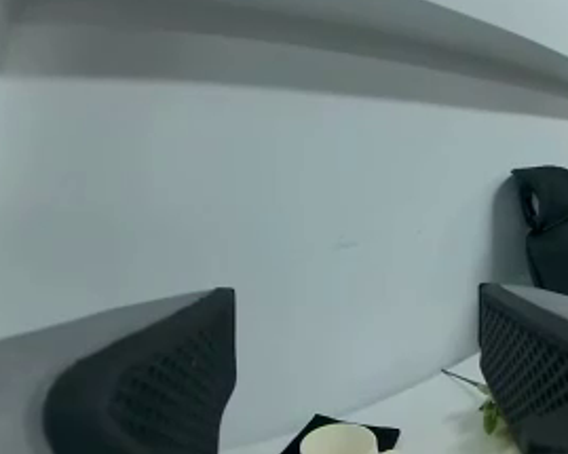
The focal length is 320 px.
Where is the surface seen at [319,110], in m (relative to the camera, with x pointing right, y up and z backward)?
(0.062, 0.213, -0.560)

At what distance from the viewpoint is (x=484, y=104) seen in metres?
0.687

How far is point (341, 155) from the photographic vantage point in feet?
1.893

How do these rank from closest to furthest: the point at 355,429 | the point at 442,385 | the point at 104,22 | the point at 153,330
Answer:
the point at 153,330 < the point at 355,429 < the point at 104,22 < the point at 442,385

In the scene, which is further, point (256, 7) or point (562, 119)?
point (562, 119)

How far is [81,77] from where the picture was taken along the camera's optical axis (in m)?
0.447

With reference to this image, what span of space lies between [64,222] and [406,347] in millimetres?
641

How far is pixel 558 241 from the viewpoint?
0.631 metres

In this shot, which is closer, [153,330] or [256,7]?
[153,330]

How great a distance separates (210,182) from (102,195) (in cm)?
16.5

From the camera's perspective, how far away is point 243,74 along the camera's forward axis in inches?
20.30

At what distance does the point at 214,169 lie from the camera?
517 millimetres

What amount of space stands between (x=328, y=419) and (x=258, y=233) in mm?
330

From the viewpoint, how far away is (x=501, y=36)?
53.4 cm

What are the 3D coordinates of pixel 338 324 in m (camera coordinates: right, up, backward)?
(0.095, -0.180, -0.590)

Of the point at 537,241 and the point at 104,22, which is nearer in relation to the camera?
the point at 104,22

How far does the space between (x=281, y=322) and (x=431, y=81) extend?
0.607 m

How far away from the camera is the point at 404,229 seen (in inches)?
24.61

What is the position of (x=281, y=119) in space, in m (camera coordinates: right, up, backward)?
(-0.008, 0.187, -0.542)

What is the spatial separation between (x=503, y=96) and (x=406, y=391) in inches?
31.34

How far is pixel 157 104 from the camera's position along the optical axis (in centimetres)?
48.4

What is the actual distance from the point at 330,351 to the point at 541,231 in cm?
54.8

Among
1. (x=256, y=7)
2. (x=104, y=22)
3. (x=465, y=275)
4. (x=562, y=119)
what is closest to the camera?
(x=104, y=22)
